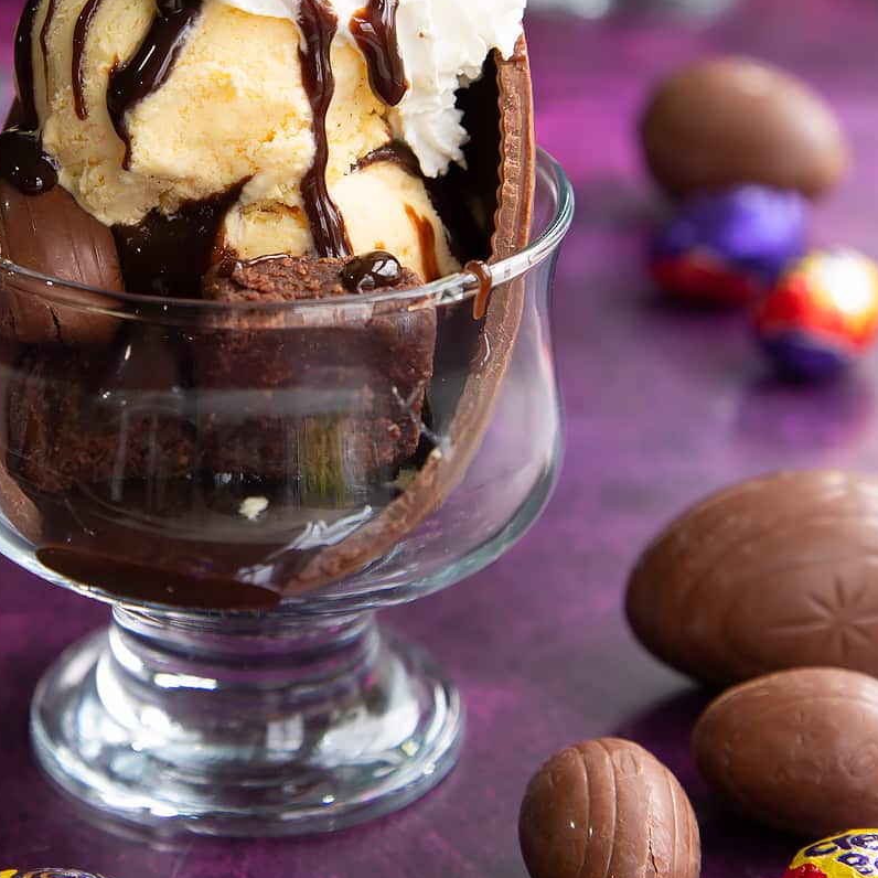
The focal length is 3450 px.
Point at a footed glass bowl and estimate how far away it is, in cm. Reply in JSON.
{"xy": [245, 516], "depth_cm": 53.9}
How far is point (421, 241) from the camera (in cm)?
56.6
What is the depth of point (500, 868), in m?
0.562
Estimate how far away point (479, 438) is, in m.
0.560
